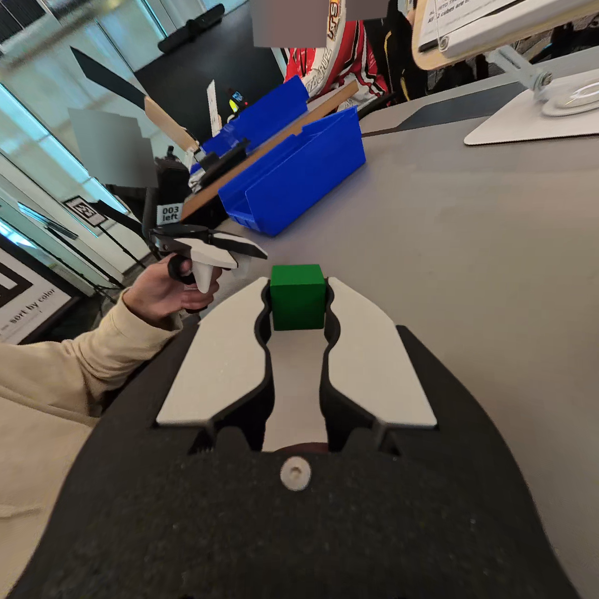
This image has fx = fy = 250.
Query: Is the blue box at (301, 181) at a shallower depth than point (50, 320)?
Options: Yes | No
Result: Yes
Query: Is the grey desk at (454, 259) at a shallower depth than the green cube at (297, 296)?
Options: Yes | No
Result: No
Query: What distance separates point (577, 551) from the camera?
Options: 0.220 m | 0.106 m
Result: 0.106 m
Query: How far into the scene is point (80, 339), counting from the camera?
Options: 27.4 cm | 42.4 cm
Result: 42.4 cm
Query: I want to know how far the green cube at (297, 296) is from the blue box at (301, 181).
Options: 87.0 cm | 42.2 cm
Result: 42.2 cm
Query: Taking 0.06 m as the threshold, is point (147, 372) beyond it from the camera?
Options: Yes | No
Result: Yes
